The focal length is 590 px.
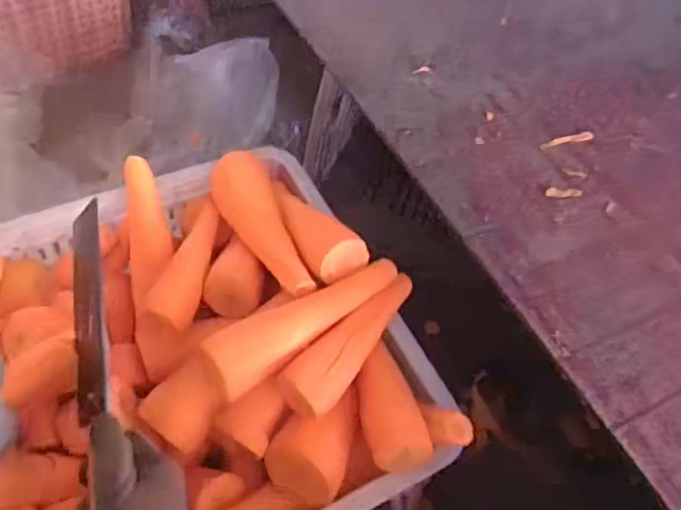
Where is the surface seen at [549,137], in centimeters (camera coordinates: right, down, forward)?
(20.1, -12.1, 61.7)

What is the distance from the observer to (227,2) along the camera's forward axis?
109.9cm

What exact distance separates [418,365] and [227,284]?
0.18m

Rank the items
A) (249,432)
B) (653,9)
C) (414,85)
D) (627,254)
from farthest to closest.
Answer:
(653,9) > (414,85) > (627,254) > (249,432)

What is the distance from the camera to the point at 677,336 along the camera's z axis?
0.51 m

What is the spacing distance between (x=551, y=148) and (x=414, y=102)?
13.8 centimetres

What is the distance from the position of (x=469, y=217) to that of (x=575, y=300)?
0.10 meters

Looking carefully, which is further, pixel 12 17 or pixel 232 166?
pixel 12 17

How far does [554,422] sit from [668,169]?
313 millimetres

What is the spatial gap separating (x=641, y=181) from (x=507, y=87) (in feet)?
0.50

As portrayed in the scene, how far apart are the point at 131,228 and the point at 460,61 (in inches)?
15.56

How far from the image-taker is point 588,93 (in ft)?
2.12

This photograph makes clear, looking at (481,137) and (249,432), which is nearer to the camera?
(249,432)

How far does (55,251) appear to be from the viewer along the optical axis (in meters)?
0.59

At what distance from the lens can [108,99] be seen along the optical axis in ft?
3.11

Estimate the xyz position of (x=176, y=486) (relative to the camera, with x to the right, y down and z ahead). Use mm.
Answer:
(-113, 154, 404)

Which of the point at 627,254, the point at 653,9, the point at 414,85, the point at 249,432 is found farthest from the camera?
the point at 653,9

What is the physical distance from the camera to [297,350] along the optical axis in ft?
1.62

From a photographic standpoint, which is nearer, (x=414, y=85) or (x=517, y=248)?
(x=517, y=248)

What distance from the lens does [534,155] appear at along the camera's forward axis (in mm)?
594

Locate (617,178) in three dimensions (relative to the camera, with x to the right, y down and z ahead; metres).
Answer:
(0.249, -0.076, 0.593)

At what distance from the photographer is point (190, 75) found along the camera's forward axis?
37.36 inches

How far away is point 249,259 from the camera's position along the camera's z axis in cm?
55.1
